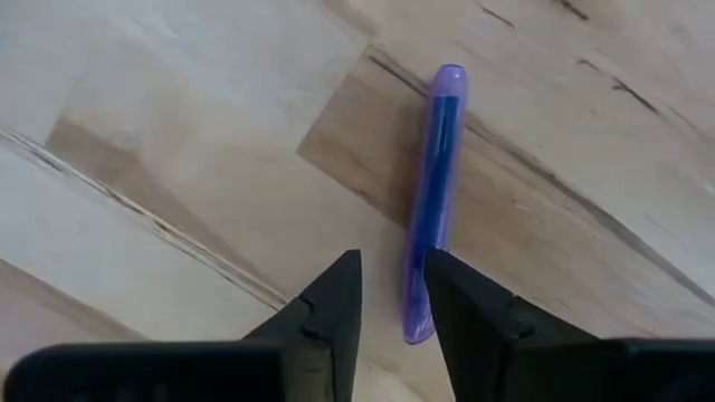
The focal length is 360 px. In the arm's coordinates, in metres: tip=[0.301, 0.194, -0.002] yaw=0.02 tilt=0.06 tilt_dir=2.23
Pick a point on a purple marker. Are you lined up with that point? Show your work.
Purple marker: pixel (430, 208)
Going straight down, the gripper lands at: (397, 256)
Offset right in the image ≈ 0.008 m
Offset up in the image ≈ 0.017 m
Image right, in the arm's axes = (cos(yaw), sin(yaw)) = (cos(0.02), sin(0.02)) = (1.000, 0.020)
Image up, in the arm's axes = (-sin(yaw), cos(yaw)) = (-0.020, 1.000)
Move = offset right * image right + offset up * image up = 0.008 * (1.000, 0.020) + 0.017 * (-0.020, 1.000) = (0.008, 0.017) m
Target = tip + move = (0.301, 0.194) + (0.008, 0.017) = (0.309, 0.211) m
Length of the move = sqrt(0.008^2 + 0.017^2) = 0.019 m
Lined up (within 0.02 m)? 0.019 < 0.02, so yes
